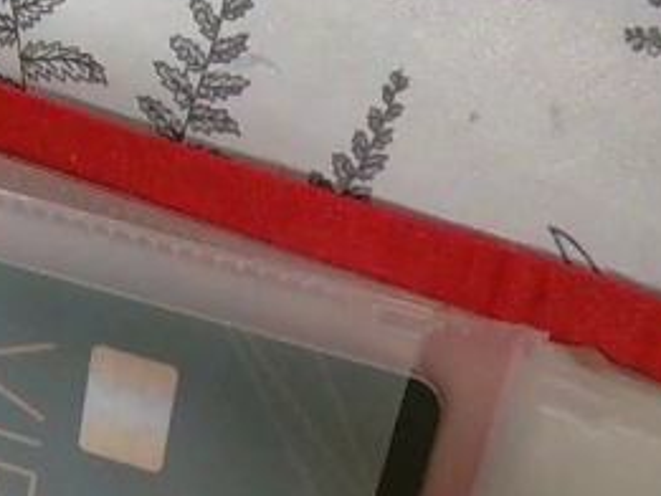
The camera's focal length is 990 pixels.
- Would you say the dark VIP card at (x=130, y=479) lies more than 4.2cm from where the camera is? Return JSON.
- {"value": true}
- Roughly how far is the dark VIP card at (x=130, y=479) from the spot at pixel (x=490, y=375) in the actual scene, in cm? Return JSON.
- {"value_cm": 3.6}
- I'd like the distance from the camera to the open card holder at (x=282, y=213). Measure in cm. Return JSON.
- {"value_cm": 9.2}
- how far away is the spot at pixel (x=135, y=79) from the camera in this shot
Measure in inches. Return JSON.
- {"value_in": 4.0}
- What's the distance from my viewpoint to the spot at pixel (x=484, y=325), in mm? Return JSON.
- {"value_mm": 84}
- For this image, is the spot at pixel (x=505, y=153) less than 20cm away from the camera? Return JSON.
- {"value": true}
